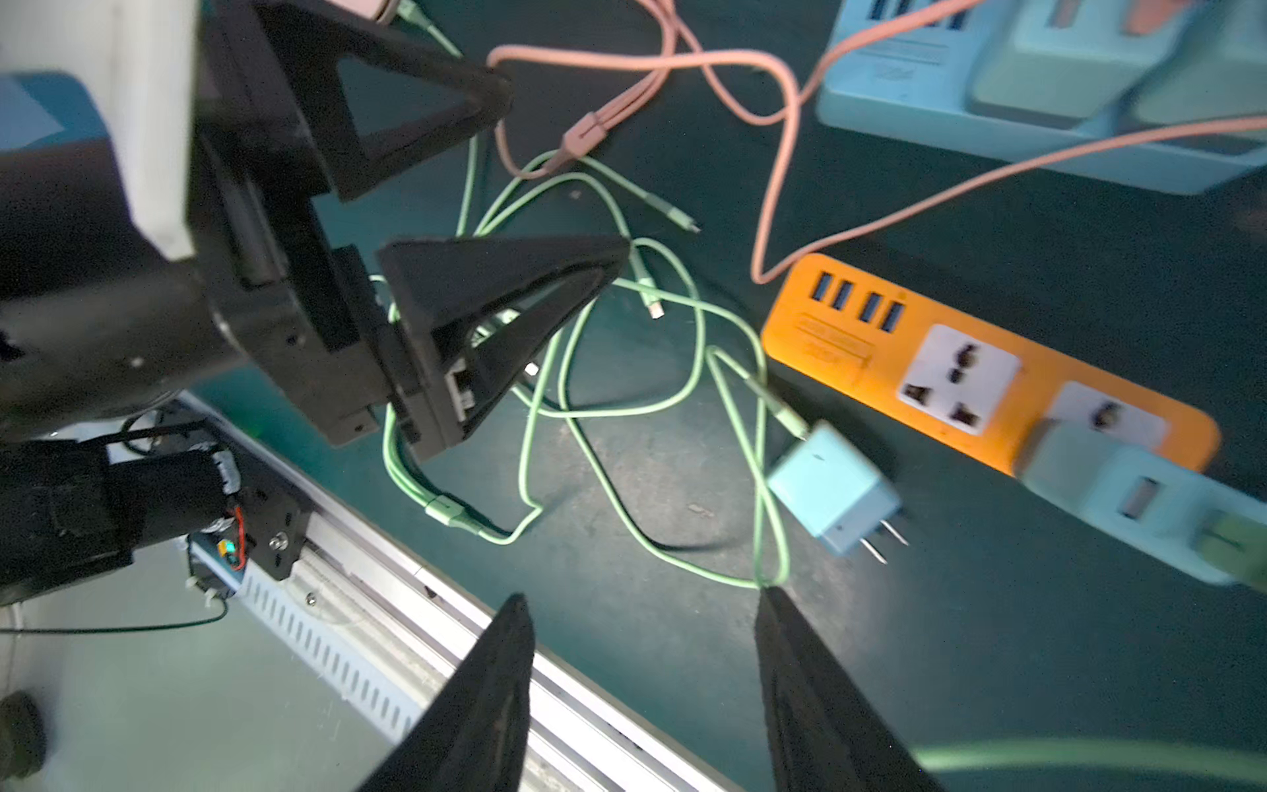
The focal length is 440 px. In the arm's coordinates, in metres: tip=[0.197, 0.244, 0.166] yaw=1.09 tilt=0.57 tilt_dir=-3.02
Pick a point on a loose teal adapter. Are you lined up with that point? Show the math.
Loose teal adapter: pixel (833, 486)
Spot straight below the gripper: (735, 472)
Gap right in the picture ≈ 0.047 m
Gap up in the picture ≈ 0.002 m
Picture right, in the arm's axes = (cos(yaw), sin(yaw)) = (cos(1.09), sin(1.09)) = (0.462, 0.887)
Picture up, in the arm's axes = (-sin(yaw), cos(yaw)) = (-0.887, 0.462)
Move = gap right × picture right + gap up × picture up = 0.047 × (0.462, 0.887) + 0.002 × (-0.887, 0.462) = (0.020, 0.043) m
Goal = tip + move = (0.197, 0.244) + (0.020, 0.043) = (0.217, 0.287) m
Distance to move = √(0.020² + 0.043²) = 0.047 m
Lined up (within 0.02 m)? 0.047 ≥ 0.02, so no
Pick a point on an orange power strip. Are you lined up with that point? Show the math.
Orange power strip: pixel (959, 371)
Spot straight below the gripper: (735, 472)
Gap right in the picture ≈ 0.095 m
Gap up in the picture ≈ 0.053 m
Picture right, in the arm's axes = (cos(yaw), sin(yaw)) = (cos(1.09), sin(1.09)) = (0.462, 0.887)
Picture up, in the arm's axes = (-sin(yaw), cos(yaw)) = (-0.887, 0.462)
Move = gap right × picture right + gap up × picture up = 0.095 × (0.462, 0.887) + 0.053 × (-0.887, 0.462) = (-0.003, 0.109) m
Goal = tip + move = (0.197, 0.244) + (-0.003, 0.109) = (0.194, 0.353) m
Distance to move = √((-0.003)² + 0.109²) = 0.109 m
Lined up (within 0.02 m)? 0.109 ≥ 0.02, so no
